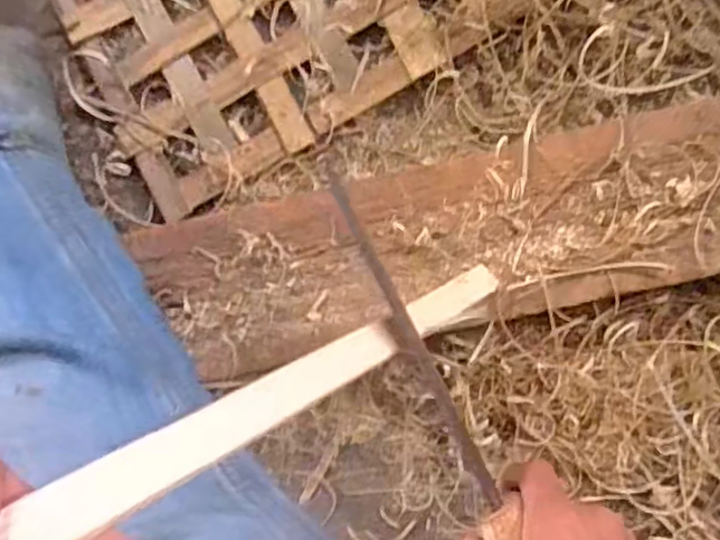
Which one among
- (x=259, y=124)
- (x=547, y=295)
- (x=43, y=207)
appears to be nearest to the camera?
(x=547, y=295)

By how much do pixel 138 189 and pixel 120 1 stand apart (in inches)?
5.52

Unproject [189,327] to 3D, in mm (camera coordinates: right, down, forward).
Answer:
(-108, 38, 504)

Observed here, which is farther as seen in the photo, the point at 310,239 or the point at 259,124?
the point at 259,124

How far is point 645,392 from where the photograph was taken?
433 mm

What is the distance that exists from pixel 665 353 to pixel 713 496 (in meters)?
0.114

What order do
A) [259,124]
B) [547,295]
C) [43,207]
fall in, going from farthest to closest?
[259,124] → [43,207] → [547,295]

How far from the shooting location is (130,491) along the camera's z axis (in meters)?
0.232

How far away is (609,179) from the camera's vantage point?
1.356 feet

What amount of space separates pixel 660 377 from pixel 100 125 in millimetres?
448

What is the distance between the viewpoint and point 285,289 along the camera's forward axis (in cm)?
48.6

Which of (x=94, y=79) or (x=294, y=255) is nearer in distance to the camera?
(x=294, y=255)

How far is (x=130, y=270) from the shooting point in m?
0.473

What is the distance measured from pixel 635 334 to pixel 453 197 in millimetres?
152

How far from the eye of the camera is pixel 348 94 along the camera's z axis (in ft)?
1.665

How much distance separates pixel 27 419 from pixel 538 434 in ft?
0.973

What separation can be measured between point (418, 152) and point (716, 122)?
0.685ft

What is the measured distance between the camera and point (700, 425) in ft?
1.395

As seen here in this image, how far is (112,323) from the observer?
0.451 meters

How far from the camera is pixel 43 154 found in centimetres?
50.4

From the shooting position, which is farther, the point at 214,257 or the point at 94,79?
the point at 94,79

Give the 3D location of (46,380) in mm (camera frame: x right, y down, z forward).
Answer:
(-159, 59, 415)

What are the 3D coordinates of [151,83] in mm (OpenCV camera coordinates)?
(-146, -139, 560)
